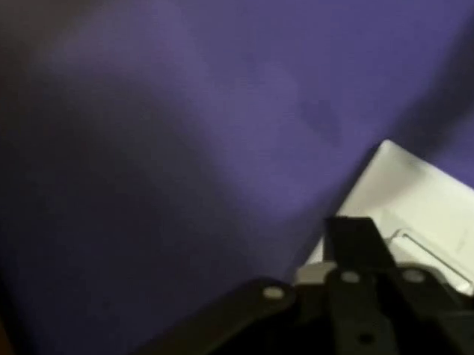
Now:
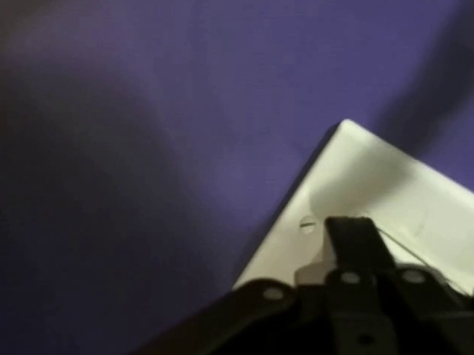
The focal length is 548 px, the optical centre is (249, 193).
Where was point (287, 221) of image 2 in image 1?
hidden
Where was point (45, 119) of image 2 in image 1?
[92, 132]
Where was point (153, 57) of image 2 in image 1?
[189, 73]
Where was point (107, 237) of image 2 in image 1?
[153, 242]
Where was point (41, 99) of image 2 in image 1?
[87, 114]
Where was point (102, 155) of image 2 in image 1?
[146, 166]
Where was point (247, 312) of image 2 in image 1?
on the gripper
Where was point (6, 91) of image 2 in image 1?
[55, 106]
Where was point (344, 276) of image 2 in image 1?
on the gripper
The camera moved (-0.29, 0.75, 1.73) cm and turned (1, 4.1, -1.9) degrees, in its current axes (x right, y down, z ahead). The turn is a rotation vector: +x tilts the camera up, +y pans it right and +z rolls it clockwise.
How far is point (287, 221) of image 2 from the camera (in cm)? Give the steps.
Match in image 1: hidden, so can't triangulate
Estimated depth ≈ 20.0 cm
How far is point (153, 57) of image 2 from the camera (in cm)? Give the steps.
Match in image 1: (189, 73)
Lens distortion: small
Corrected for the turn = (189, 73) rotated by (-1, -4.1, 1.9) degrees = (153, 79)
Disparity in y = 79 − 57 = 22 px
Pixels from centre = 79 − 193 = -114 px
Depth = (focal length × move down − pixels from centre × move ahead) ÷ disparity = (548 × 0.75 − (-114) × 1.73) ÷ 22 = (411 − (-197.22)) ÷ 22 = 608.22 ÷ 22 = 27.6 cm
